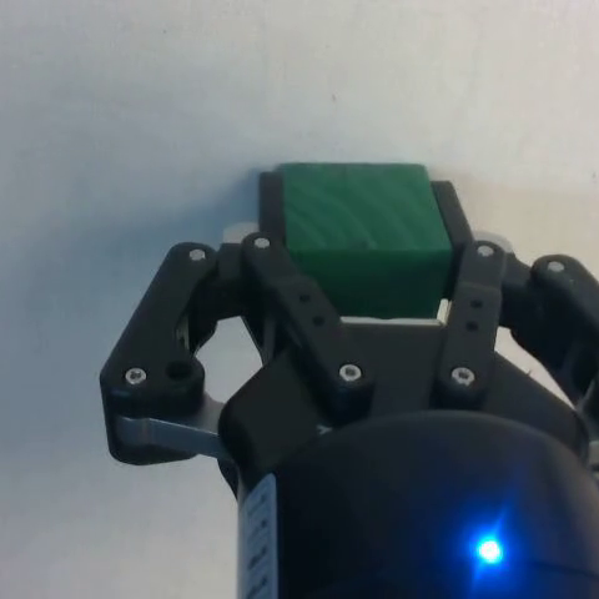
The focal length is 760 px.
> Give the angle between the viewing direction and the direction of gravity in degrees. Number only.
41
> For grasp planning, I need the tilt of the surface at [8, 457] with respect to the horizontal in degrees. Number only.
0
